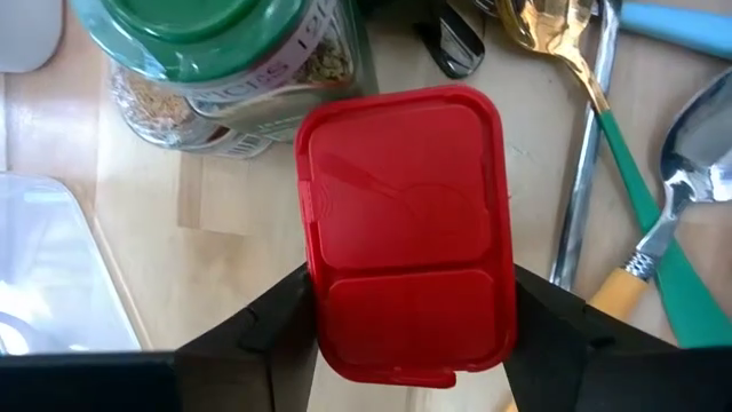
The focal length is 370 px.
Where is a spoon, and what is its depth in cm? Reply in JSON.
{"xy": [698, 147], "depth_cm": 13.8}
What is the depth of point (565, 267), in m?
0.155
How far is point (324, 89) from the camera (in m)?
0.078
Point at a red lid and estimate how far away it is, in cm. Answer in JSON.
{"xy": [403, 169], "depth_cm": 8.3}
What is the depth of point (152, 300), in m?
0.181
